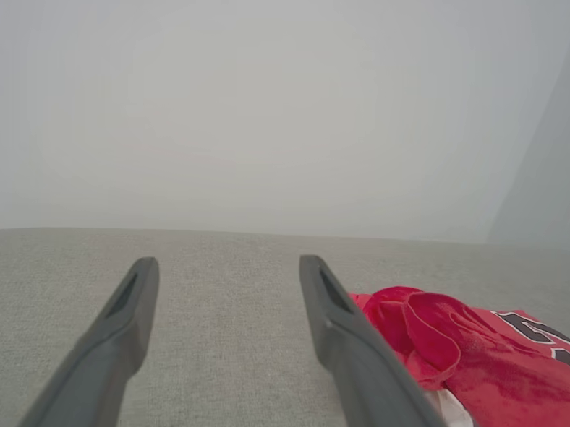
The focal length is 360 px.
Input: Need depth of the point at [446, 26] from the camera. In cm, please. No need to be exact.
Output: Roughly 59 cm.
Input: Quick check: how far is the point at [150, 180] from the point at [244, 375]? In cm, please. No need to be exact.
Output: Roughly 43 cm.
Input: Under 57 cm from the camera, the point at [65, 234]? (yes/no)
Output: Yes.
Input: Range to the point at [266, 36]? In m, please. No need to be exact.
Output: Roughly 0.53 m.
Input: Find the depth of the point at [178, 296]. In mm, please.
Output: Roughly 315 mm.
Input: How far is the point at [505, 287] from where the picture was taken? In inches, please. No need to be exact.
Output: Roughly 16 in.
